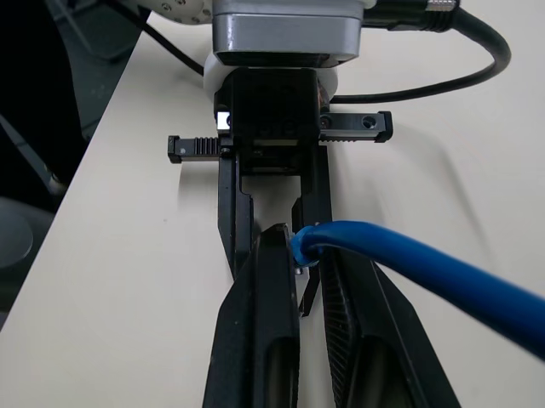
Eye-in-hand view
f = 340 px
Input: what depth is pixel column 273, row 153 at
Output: about 5.5 in
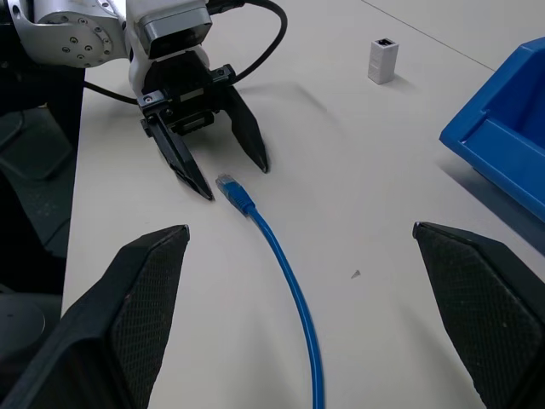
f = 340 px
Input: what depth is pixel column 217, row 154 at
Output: about 10.7 in
